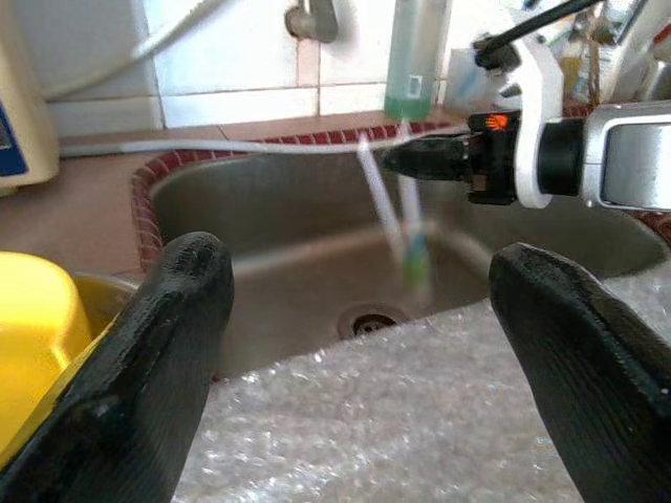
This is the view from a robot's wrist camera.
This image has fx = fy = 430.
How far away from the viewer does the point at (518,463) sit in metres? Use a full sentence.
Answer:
The picture puts the point at (518,463) at a depth of 0.155 m.
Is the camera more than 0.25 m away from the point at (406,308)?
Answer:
yes
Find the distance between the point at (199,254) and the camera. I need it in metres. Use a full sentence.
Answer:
By my estimate, the point at (199,254) is 0.090 m from the camera.
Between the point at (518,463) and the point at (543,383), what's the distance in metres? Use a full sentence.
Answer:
The Euclidean distance from the point at (518,463) to the point at (543,383) measures 0.096 m.
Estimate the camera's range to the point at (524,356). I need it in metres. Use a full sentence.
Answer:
The depth at the point at (524,356) is 0.088 m.
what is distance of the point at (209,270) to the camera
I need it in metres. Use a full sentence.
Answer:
The picture puts the point at (209,270) at a depth of 0.087 m.
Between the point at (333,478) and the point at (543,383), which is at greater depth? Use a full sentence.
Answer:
Of the point at (333,478) and the point at (543,383), the one with the larger depth is the point at (333,478).
